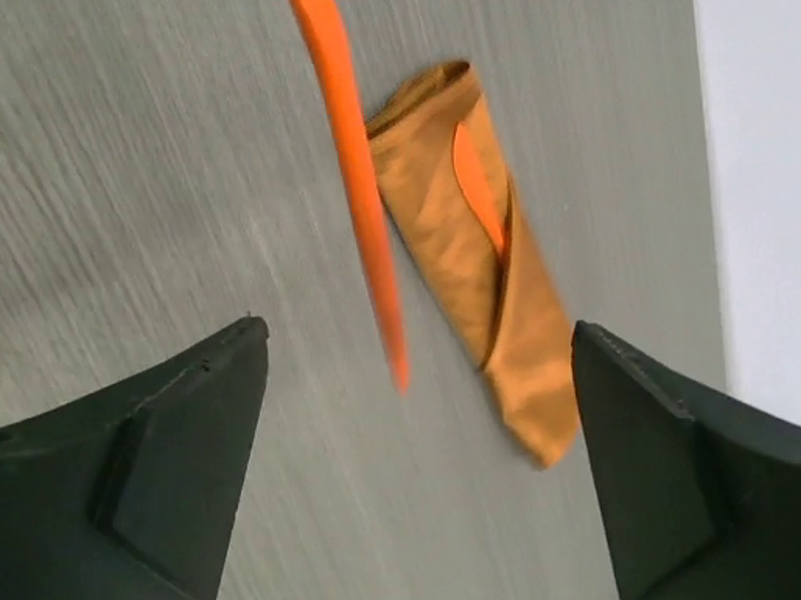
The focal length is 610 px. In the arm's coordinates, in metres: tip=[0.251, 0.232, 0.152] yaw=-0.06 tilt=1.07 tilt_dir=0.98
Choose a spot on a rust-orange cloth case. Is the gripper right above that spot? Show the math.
Rust-orange cloth case: pixel (445, 181)
Going straight down, the gripper lands at: (191, 300)
Gap right in the picture ≈ 0.132 m
Gap up in the picture ≈ 0.060 m
Picture right, in the arm's axes = (cos(yaw), sin(yaw)) = (cos(-0.06), sin(-0.06)) = (0.998, -0.060)
Picture up, in the arm's axes = (-sin(yaw), cos(yaw)) = (0.060, 0.998)
Move = gap right · picture right + gap up · picture up = 0.132 · (0.998, -0.060) + 0.060 · (0.060, 0.998) = (0.135, 0.052) m
New position = tip + move = (0.251, 0.232) + (0.135, 0.052) = (0.386, 0.284) m
Distance to move = √(0.135² + 0.052²) = 0.145 m
Lined up (within 0.02 m)? 0.145 ≥ 0.02, so no
